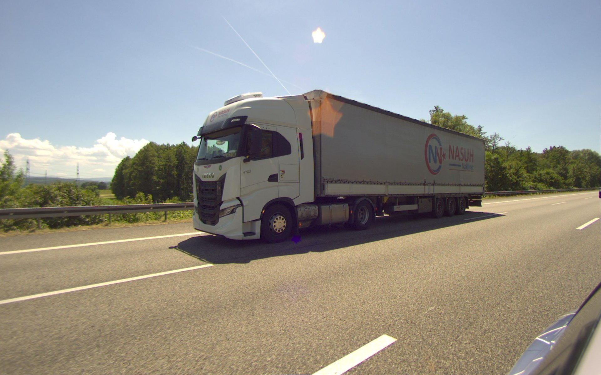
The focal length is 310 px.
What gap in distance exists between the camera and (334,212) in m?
9.46

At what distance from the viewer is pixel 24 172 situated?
45.5ft

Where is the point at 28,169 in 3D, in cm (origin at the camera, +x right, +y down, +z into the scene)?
(-1184, -61, 1375)

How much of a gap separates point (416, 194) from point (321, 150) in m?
6.11

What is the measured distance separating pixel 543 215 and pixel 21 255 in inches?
753

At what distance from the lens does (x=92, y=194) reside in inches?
546

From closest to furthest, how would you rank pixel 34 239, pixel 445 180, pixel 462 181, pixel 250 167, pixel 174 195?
pixel 250 167, pixel 34 239, pixel 445 180, pixel 462 181, pixel 174 195

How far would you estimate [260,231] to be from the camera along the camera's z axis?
7655mm

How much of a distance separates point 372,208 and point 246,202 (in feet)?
16.5

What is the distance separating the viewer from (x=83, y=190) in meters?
13.9

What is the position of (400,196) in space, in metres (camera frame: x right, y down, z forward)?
(4.07, 0.46, 12.11)

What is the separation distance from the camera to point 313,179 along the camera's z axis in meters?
8.87

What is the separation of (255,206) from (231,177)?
3.82ft

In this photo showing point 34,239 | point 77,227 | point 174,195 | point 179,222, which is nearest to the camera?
point 34,239

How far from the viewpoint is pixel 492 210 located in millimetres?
17641

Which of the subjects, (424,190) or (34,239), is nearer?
(34,239)

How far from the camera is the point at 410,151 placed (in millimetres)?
12308

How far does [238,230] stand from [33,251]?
14.5 feet

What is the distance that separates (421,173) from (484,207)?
9.23m

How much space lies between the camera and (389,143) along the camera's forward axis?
37.3 feet

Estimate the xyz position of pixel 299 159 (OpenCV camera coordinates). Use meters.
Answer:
(0.07, -0.64, 8.51)

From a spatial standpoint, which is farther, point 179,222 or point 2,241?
point 179,222

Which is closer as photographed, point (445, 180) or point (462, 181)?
point (445, 180)
